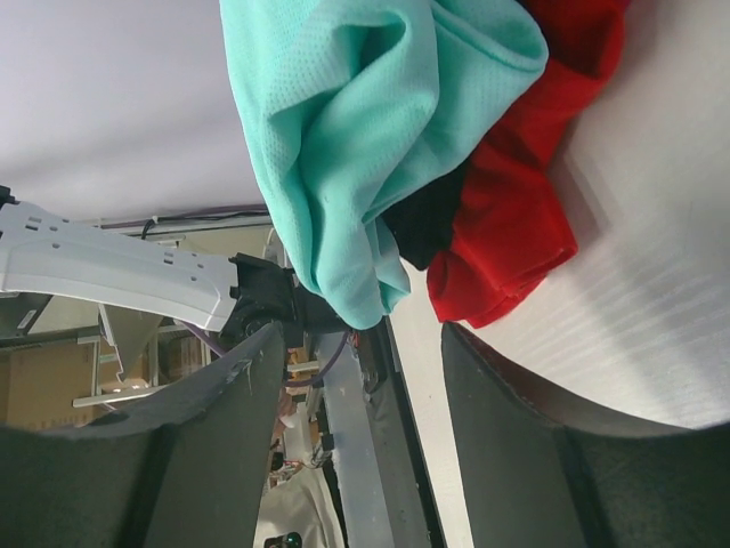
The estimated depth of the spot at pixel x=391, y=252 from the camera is 20 cm.
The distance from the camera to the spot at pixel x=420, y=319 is 33 cm.
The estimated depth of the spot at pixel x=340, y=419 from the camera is 77 cm.
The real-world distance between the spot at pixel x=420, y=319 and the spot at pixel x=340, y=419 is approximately 49 cm.
